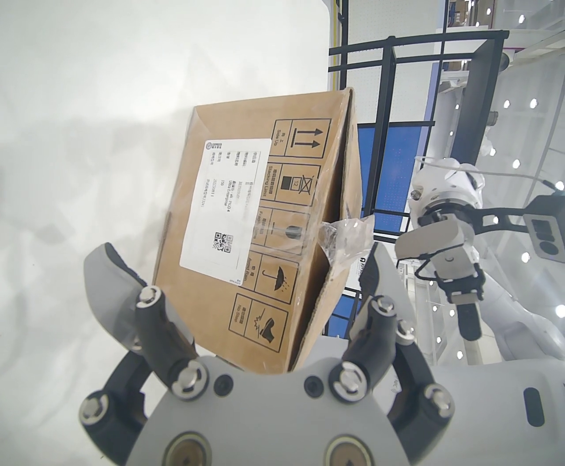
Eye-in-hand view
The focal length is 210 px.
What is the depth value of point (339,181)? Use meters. About 0.16 meters.
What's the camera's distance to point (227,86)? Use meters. About 0.26 meters.
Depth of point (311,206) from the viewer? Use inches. About 6 inches.
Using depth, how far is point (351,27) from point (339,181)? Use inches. About 130 inches.
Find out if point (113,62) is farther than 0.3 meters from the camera Nope.
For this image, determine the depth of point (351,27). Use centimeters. About 227 centimeters.
